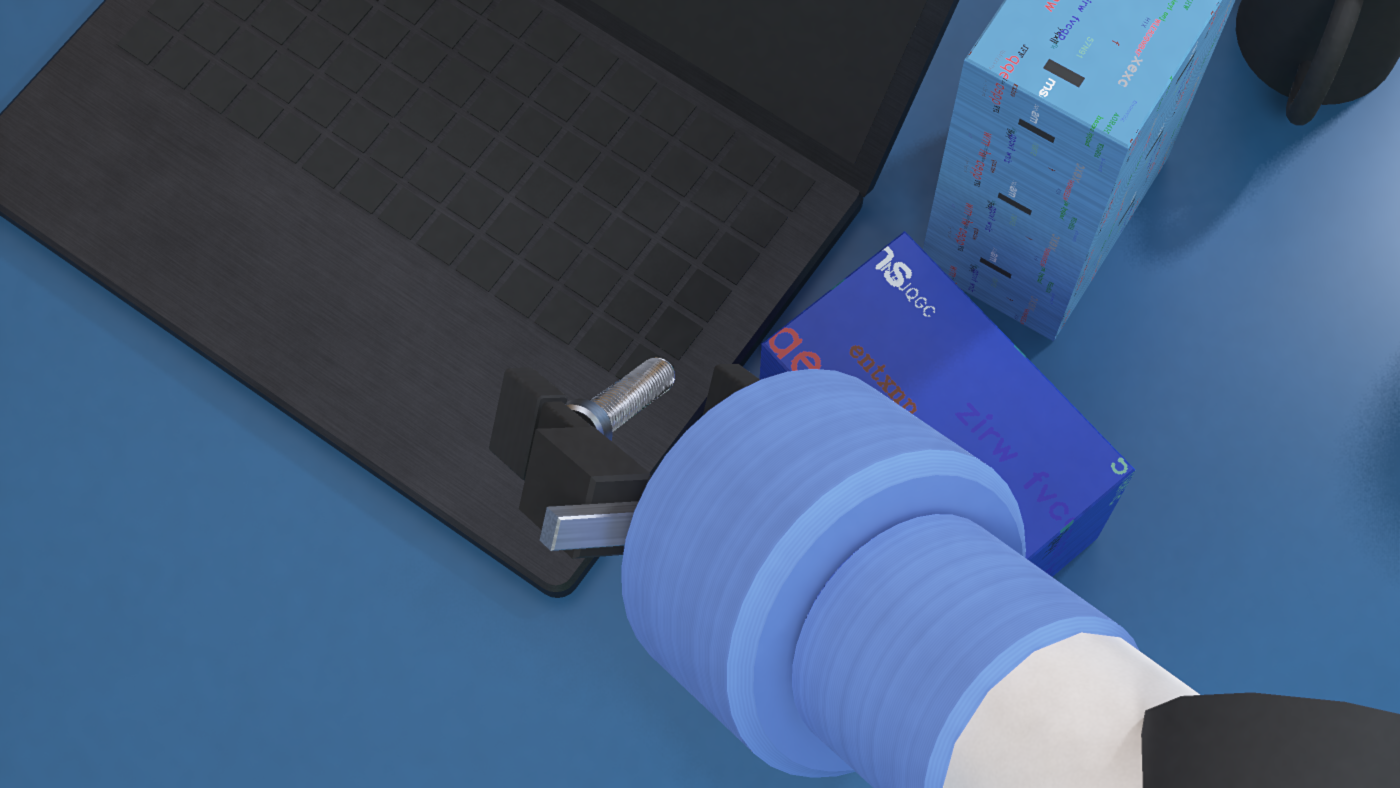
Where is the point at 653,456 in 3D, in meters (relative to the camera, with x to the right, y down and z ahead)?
(-0.017, 0.023, 0.826)

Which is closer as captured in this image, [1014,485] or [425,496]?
[1014,485]

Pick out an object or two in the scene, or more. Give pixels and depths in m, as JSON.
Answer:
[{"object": "mug", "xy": [1295, 40], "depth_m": 0.858}]

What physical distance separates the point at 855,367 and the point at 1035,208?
0.084m

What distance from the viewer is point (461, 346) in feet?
2.762

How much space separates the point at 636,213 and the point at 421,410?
4.49 inches

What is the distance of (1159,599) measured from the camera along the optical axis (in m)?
0.818

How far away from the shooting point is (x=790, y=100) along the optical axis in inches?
33.86

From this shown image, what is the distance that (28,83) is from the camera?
884 millimetres

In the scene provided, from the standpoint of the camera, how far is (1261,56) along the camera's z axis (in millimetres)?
884

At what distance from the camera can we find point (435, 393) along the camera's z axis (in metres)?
0.835

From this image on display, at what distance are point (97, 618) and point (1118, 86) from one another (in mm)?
414

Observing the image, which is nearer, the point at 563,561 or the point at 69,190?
the point at 563,561

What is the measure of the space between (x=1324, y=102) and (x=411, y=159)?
1.198ft

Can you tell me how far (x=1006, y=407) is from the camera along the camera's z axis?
2.492 feet

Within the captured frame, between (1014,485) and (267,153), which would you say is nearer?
(1014,485)

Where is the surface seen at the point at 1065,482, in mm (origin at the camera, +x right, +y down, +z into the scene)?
(124, 30, 750)

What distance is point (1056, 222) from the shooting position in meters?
0.771
